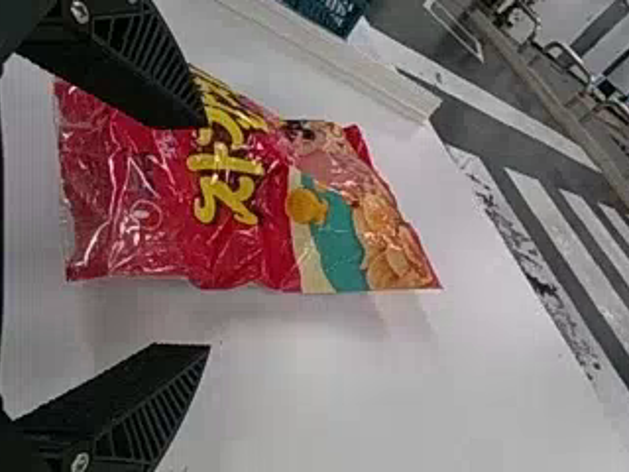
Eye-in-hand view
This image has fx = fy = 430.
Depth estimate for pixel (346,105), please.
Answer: 0.511 metres
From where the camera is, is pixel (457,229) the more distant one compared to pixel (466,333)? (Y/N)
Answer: Y
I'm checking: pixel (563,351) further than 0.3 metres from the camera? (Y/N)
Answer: Y
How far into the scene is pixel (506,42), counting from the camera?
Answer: 6.866 metres
